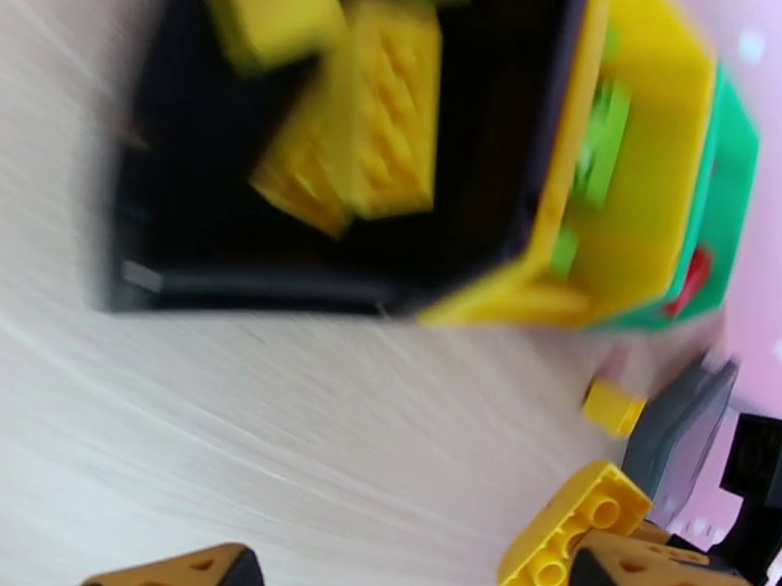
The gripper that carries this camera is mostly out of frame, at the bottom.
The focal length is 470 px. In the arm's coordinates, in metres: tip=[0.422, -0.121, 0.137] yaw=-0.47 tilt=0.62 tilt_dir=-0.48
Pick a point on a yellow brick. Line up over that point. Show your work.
Yellow brick: at (571, 535)
Going straight down, the gripper lands at: (233, 339)
Gap right in the image ≈ 0.078 m
Gap up in the image ≈ -0.056 m
Image right, in the arm's axes = (cos(yaw), sin(yaw)) = (cos(-0.47), sin(-0.47)) = (0.892, -0.453)
Image up, in the arm's axes = (-sin(yaw), cos(yaw)) = (0.453, 0.892)
Move = gap right × image right + gap up × image up = 0.078 × (0.892, -0.453) + (-0.056) × (0.453, 0.892) = (0.044, -0.085) m
New position = tip + move = (0.422, -0.121) + (0.044, -0.085) = (0.466, -0.206) m
Length of the move = √(0.044² + (-0.085)²) = 0.096 m
Lined up to begin with (within 0.02 m)? 0.096 ≥ 0.02, so no
